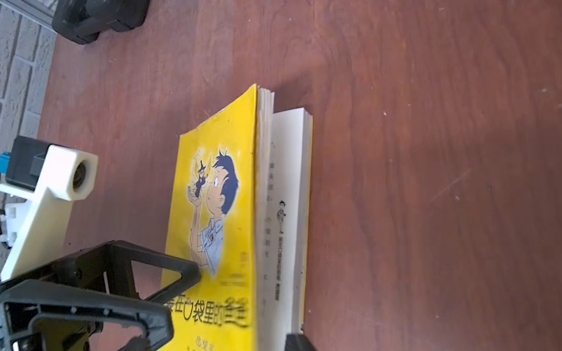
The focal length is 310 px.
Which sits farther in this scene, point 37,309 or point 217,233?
point 217,233

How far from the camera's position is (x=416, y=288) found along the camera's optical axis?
0.19 m

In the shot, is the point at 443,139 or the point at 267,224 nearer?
the point at 443,139

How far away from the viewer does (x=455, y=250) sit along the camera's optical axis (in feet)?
0.61

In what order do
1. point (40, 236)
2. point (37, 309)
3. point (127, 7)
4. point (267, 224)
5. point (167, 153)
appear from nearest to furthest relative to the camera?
1. point (37, 309)
2. point (40, 236)
3. point (267, 224)
4. point (167, 153)
5. point (127, 7)

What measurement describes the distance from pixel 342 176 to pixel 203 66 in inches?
7.95

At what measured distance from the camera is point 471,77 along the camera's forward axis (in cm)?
20.2

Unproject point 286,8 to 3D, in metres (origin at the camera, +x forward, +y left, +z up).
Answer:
(0.288, -0.002, 0.141)

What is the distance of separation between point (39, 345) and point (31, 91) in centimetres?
78.8

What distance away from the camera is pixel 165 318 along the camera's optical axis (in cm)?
16.2

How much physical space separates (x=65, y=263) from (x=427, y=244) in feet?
0.78

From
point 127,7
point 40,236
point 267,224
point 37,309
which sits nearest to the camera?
point 37,309

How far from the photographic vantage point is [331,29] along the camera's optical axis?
0.26m

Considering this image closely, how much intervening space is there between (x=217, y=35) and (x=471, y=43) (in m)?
0.23

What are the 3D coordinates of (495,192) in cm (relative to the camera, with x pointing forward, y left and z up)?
(18.4, -10.7, -0.8)

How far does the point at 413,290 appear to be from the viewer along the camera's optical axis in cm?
19.0

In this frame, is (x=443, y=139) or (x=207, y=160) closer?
(x=443, y=139)

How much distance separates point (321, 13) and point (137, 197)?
10.44 inches

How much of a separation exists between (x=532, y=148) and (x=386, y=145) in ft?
0.22

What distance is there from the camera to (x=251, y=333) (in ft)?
0.66

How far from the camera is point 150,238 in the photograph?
31.6 centimetres

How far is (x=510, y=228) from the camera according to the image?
0.18 m

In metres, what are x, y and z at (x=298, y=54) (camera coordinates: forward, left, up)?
(0.269, -0.012, 0.095)
